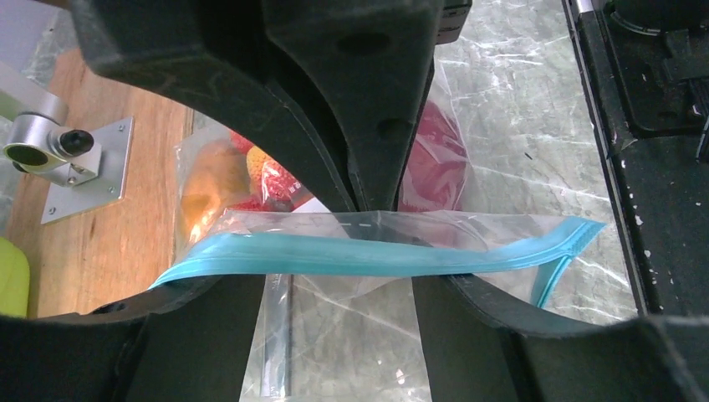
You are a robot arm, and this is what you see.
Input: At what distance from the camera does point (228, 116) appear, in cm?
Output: 7.4 centimeters
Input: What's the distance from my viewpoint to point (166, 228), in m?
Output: 0.308 meters
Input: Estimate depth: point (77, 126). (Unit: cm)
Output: 40.8 centimeters
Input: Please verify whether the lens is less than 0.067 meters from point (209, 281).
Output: no
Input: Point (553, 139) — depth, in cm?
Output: 25.1 centimeters
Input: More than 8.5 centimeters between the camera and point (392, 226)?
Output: yes
